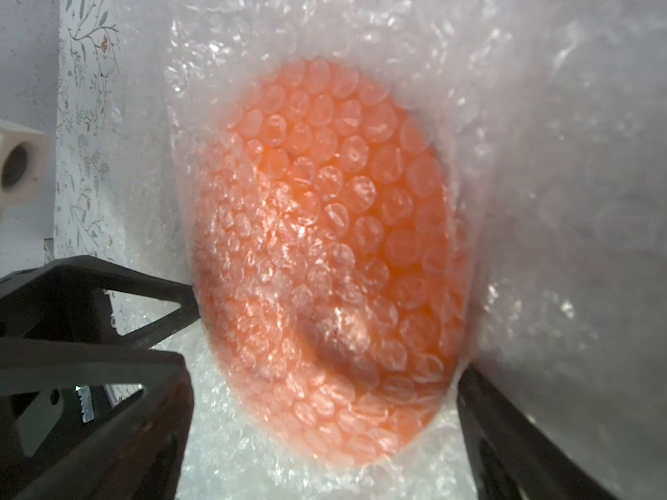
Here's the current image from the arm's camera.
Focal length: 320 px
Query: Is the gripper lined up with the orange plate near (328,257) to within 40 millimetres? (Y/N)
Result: Y
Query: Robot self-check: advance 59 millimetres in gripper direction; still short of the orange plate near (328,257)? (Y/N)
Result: N
